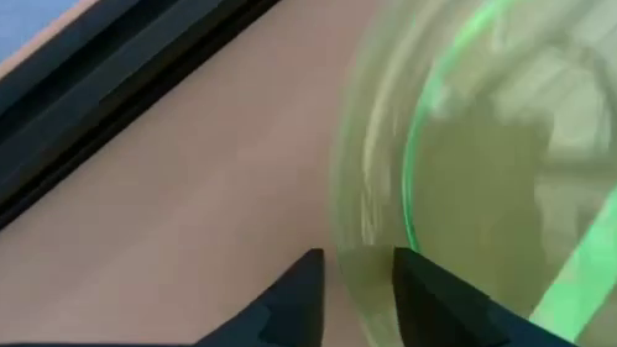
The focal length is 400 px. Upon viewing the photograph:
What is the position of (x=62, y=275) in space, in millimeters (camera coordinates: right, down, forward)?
(-61, 25, 99)

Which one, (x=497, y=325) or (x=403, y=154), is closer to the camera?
(x=497, y=325)

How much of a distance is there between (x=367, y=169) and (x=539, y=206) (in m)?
0.045

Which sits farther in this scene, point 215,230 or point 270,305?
point 215,230

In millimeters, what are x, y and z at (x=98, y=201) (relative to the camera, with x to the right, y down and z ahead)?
(-52, 7, 100)

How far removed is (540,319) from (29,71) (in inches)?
5.39

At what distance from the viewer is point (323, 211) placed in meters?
0.098

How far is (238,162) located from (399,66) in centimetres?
4.7

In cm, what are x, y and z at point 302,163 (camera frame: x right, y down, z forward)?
(-0.1, -0.2, 9.8)

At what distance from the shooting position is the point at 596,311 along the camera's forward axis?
98 mm

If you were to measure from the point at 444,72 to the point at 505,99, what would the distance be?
0.055ft

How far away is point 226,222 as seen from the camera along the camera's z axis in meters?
0.100

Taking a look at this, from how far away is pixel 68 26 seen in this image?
9.5 centimetres

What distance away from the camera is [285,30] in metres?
0.102

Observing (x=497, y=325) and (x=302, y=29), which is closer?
(x=497, y=325)

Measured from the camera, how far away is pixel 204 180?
0.101 m

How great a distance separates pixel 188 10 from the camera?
0.097 m

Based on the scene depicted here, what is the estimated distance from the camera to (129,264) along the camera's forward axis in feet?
0.325

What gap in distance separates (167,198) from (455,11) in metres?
0.086

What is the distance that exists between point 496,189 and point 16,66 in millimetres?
118

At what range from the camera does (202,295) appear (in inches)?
3.90
